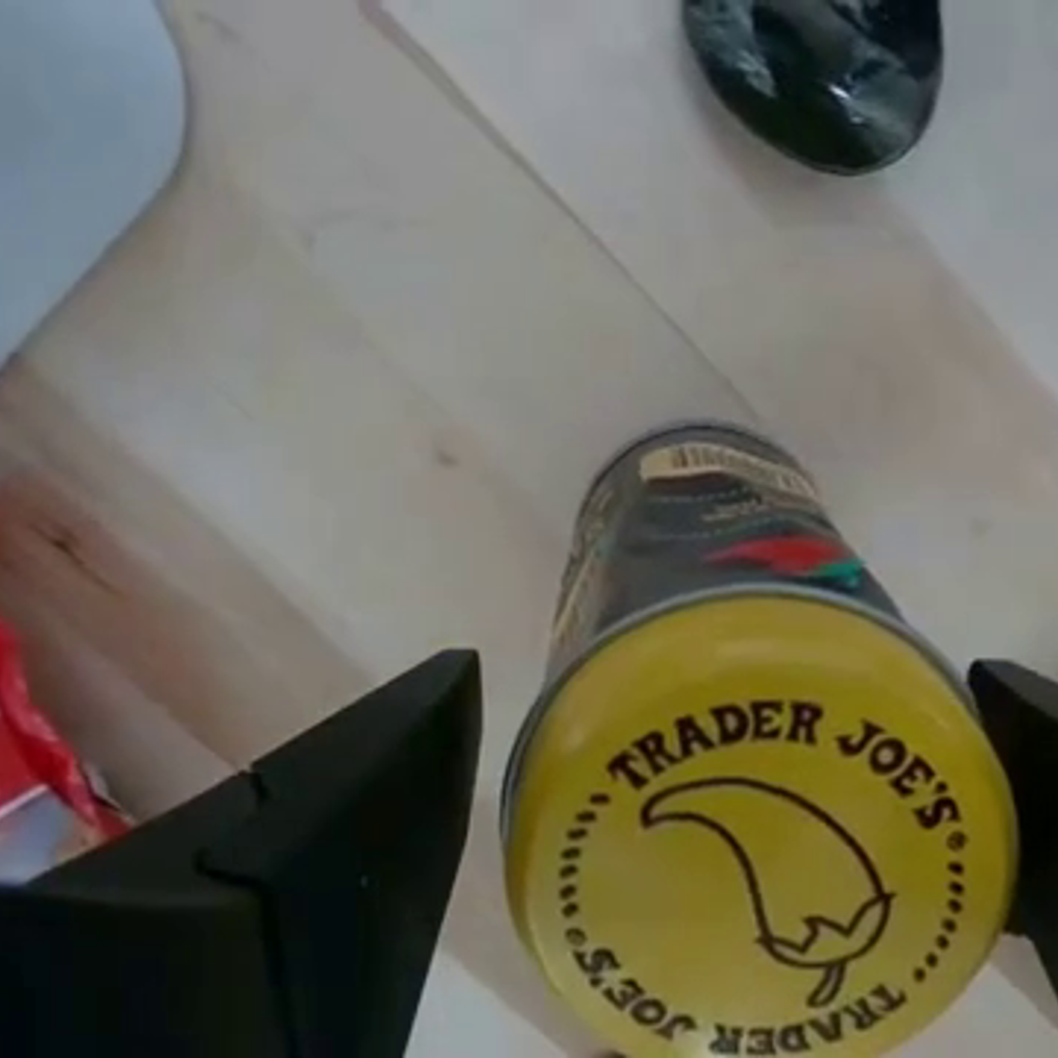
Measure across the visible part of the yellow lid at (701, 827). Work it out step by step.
True size ≈ 4.5 cm
Endpoints: (509, 827), (1012, 827)
Apparent size = 1012 - 509 = 503 px
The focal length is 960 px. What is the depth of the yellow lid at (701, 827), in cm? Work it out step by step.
Depth = focal length * true size / apparent size = 960 * 4.5 / 503 = 8.6 cm
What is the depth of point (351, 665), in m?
0.20
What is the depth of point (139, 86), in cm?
14.9
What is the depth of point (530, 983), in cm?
22.0
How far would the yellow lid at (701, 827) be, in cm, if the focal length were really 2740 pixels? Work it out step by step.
Depth = focal length * true size / apparent size = 2740 * 4.5 / 503 = 24.5 cm
